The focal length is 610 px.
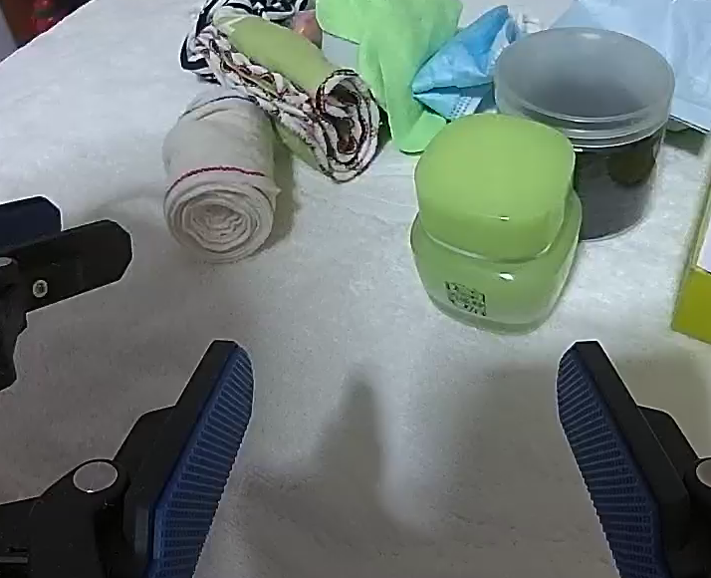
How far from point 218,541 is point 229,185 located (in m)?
0.127

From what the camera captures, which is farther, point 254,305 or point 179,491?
point 254,305

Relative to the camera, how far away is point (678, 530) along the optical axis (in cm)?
6.9

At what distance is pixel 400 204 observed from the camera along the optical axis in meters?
0.259

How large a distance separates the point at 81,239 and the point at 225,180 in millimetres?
73

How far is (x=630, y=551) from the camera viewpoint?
7.7cm

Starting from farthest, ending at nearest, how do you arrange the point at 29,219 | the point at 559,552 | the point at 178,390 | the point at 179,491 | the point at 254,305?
the point at 254,305
the point at 178,390
the point at 29,219
the point at 559,552
the point at 179,491

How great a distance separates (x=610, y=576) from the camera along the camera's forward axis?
0.499 ft

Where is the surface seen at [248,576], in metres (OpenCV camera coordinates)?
(-0.033, 0.088, 0.171)

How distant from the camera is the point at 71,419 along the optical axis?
0.706 feet

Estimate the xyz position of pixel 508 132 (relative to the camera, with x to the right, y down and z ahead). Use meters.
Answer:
(0.049, -0.050, 0.188)

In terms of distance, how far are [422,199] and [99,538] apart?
13.9cm

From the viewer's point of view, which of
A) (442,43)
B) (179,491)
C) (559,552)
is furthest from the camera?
(442,43)

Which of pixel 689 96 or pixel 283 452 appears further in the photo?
pixel 689 96

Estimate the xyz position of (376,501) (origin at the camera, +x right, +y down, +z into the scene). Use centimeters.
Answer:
(0.6, 6.6, 18.2)

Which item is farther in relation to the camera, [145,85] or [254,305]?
[145,85]

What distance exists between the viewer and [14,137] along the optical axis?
0.354 m

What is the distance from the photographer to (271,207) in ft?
0.786

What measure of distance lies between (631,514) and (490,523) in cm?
10.0

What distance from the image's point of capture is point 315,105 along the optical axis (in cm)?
24.0

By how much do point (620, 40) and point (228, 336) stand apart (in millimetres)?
194

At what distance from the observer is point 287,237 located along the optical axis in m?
0.259

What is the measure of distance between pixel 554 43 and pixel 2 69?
0.442m
